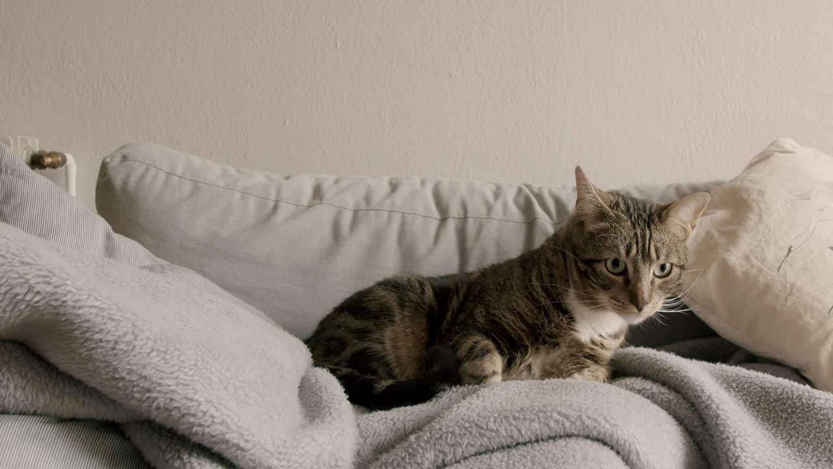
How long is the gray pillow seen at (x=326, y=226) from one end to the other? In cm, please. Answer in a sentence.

A ruler laid along the gray pillow seen at (x=326, y=226) would read about 69.2 cm.

